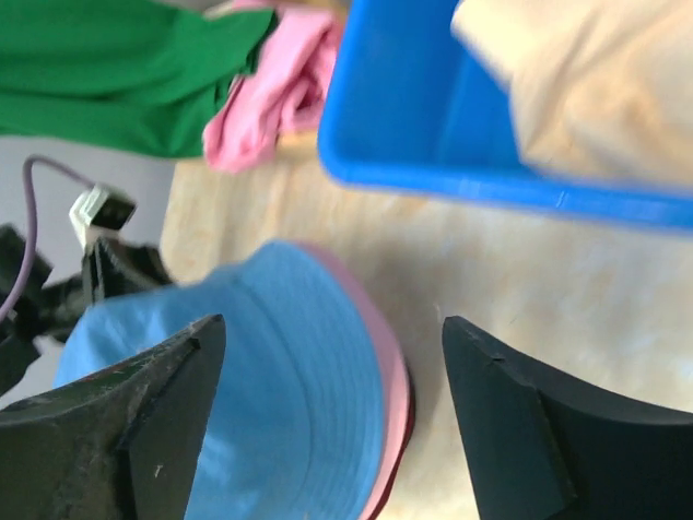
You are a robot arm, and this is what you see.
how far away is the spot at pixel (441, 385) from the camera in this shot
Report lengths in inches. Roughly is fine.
about 15 inches

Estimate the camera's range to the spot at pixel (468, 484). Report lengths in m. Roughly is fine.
about 0.34 meters

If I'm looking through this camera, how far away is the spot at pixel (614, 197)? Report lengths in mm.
about 188 millimeters

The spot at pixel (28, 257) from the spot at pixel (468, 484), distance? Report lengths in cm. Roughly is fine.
about 46 centimeters

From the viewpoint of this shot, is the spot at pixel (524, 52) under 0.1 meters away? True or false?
false

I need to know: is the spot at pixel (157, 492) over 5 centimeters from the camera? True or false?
true

